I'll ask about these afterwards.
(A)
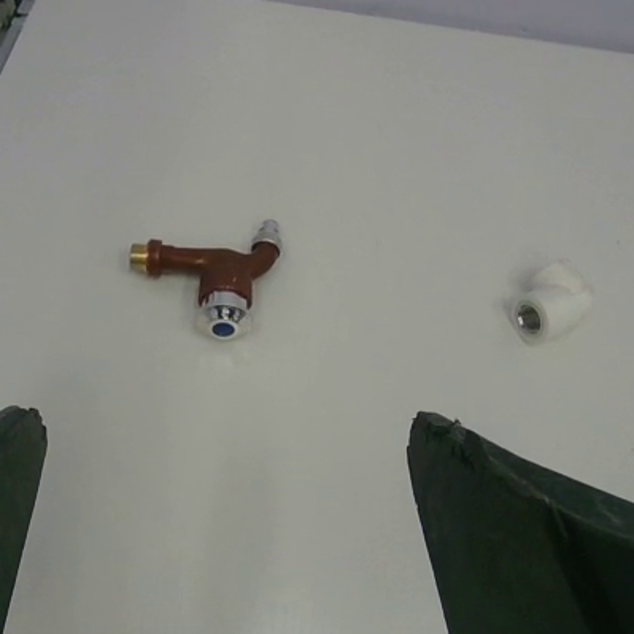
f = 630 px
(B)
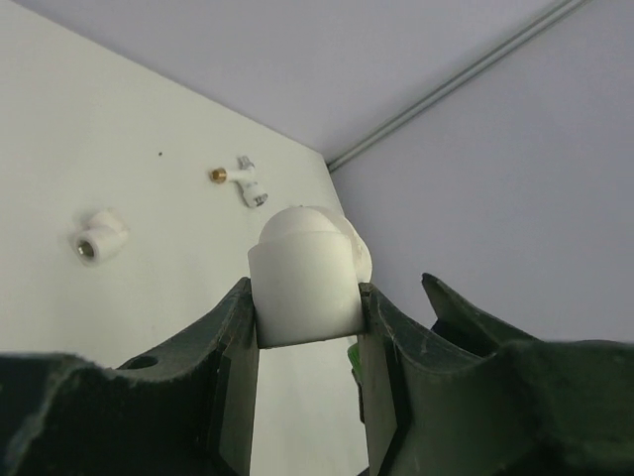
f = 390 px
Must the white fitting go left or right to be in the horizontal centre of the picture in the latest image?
right

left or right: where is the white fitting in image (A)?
right

